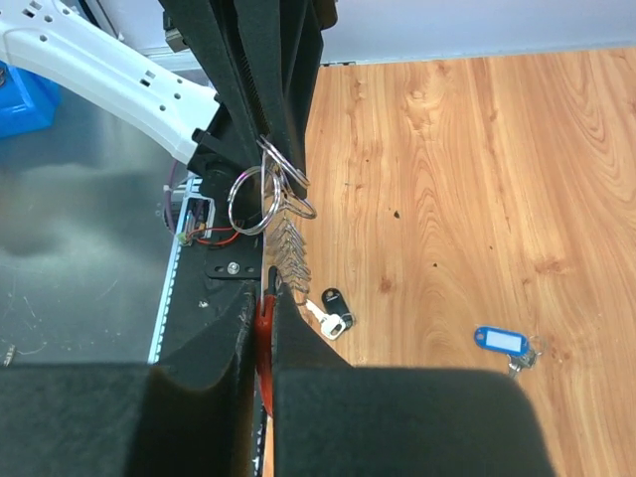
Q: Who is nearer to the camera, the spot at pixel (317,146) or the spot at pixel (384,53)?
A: the spot at pixel (317,146)
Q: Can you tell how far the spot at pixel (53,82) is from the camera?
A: 0.633 m
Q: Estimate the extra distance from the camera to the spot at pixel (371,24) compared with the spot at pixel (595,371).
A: 0.228 m
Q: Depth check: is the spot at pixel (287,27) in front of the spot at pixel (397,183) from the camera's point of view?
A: yes
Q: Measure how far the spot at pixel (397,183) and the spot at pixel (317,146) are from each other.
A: 0.116 m
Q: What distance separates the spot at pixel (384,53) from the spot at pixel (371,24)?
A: 0.052 m
